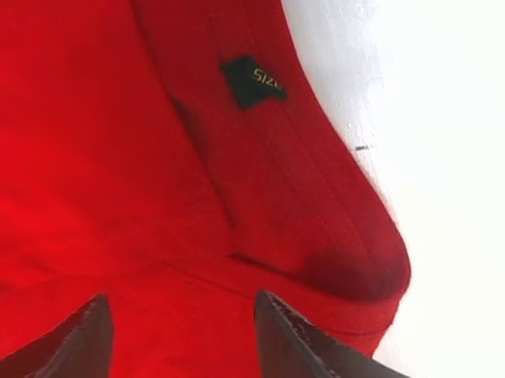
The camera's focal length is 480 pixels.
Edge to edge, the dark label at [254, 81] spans 0.5 inches.
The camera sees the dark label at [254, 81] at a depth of 5.7 inches.
